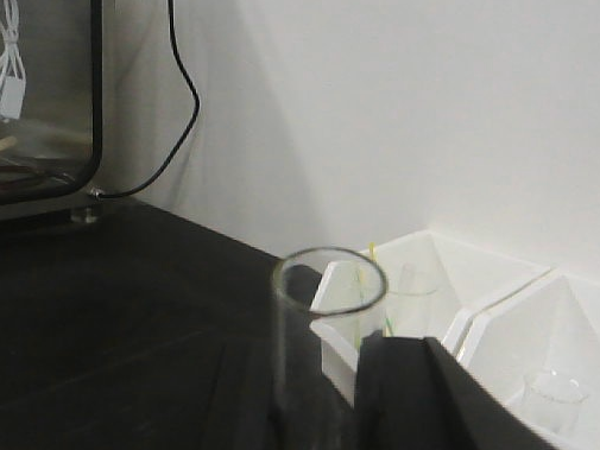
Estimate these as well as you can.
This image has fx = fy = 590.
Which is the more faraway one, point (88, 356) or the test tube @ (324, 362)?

point (88, 356)

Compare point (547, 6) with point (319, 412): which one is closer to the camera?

point (319, 412)

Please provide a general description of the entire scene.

A clear, tube-like object with a round open rim is in the foreground, above a dark surface. White open containers holding clear items stand to the right, in front of a plain pale wall. At the upper left, there is a dark-framed object with a black cable running along the wall beside it.

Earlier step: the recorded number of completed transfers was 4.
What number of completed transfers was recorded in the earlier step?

The recorded number of completed transfers was 4.

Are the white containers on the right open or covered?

The white containers are open at the top.

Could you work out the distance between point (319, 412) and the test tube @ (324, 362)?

0.8 centimeters

